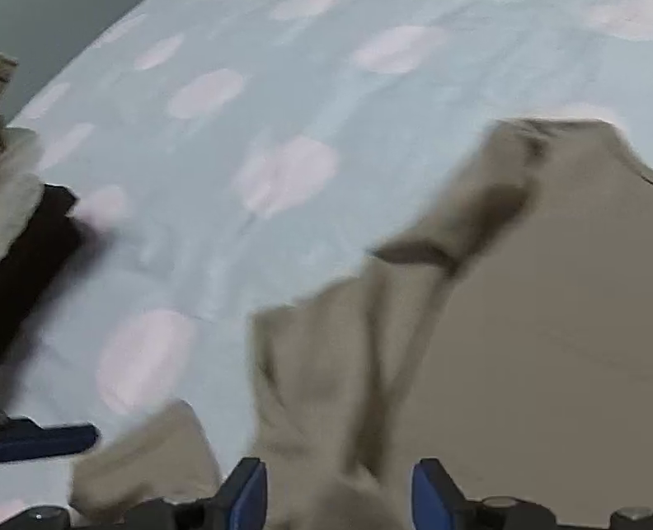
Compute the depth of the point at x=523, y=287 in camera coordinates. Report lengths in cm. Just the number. 28.5
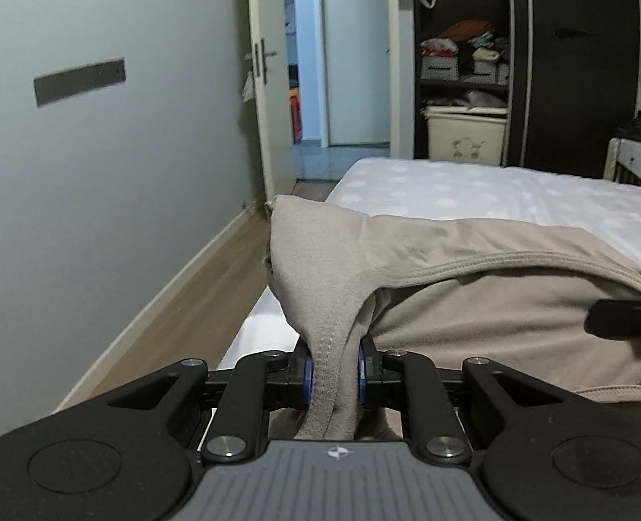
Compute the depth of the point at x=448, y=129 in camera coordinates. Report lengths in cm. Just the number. 240.0
